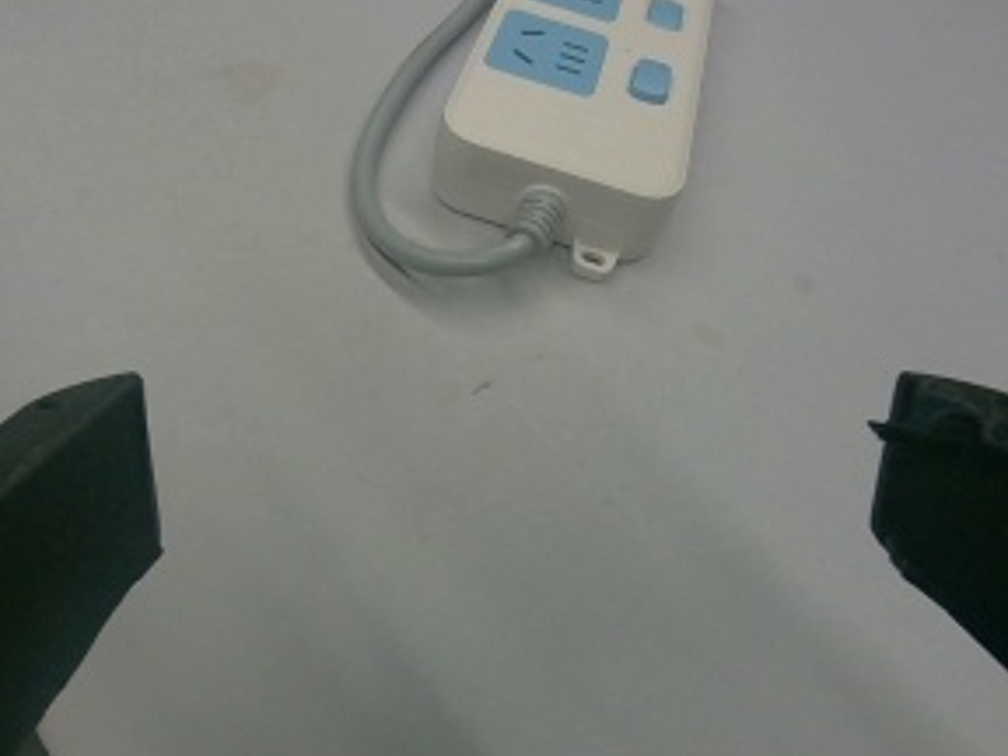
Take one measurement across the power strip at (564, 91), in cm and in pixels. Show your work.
Actual span: about 7.1 cm
Edge pixels: (459, 74), (694, 113)
Span in pixels = sqrt((694 - 459)^2 + (113 - 74)^2) = 238 px
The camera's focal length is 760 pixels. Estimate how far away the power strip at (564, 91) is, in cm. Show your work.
Depth = focal length * actual span / span in pixels = 760 * 7.1 / 238 = 22.7 cm
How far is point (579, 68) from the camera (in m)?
0.230
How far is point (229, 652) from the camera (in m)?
0.153
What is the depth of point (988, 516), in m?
0.076
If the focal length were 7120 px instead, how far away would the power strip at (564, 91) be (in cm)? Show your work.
Depth = focal length * actual span / span in pixels = 7120 * 7.1 / 238 = 212.4 cm
